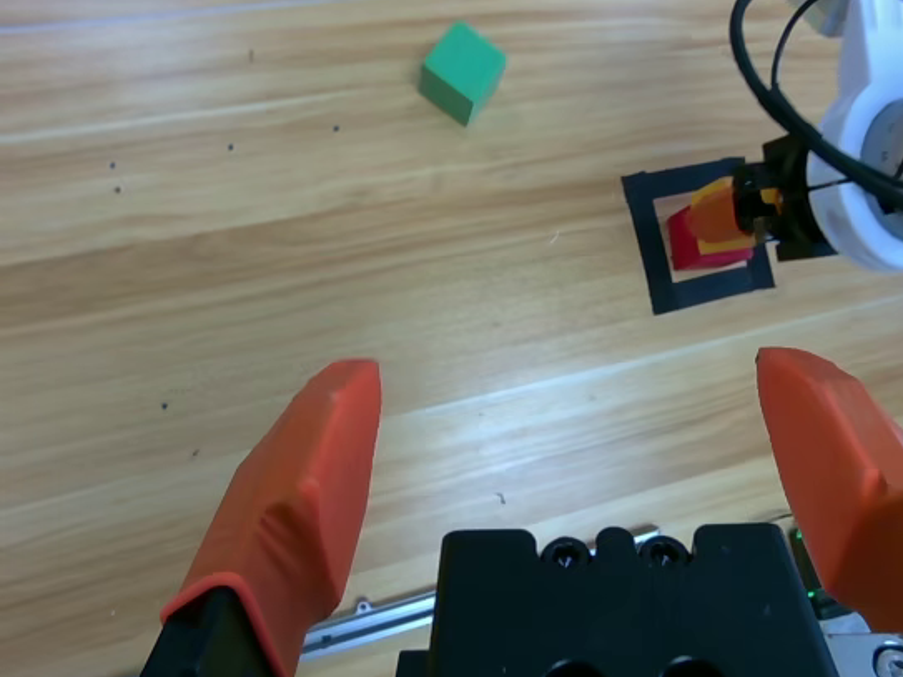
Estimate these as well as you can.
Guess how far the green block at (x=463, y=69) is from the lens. 41.0 centimetres
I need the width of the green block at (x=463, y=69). 4.4 centimetres
